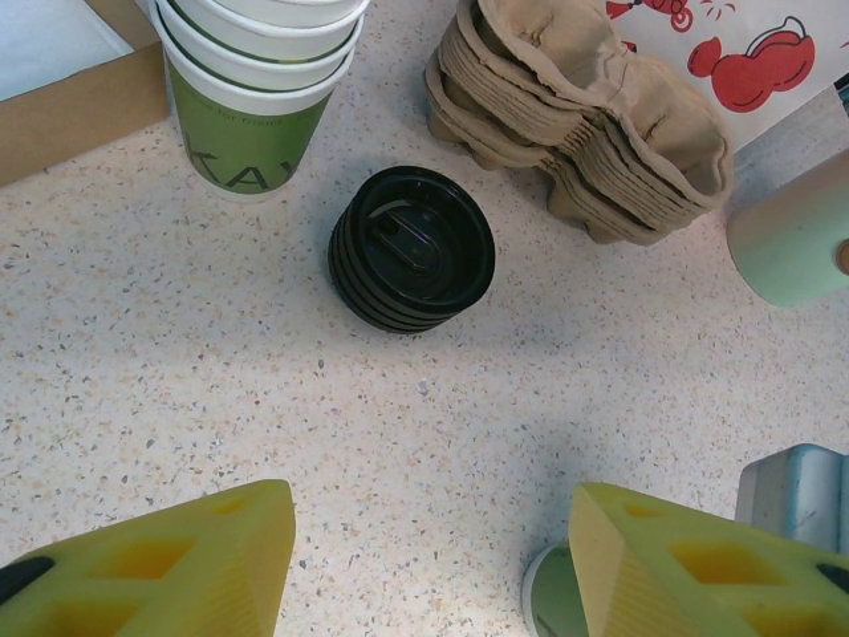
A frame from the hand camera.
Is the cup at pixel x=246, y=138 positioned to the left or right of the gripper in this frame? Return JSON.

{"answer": "left"}

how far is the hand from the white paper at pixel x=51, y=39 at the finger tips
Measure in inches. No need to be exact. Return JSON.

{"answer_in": 13}

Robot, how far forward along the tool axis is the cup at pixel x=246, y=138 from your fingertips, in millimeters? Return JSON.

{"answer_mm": 189}

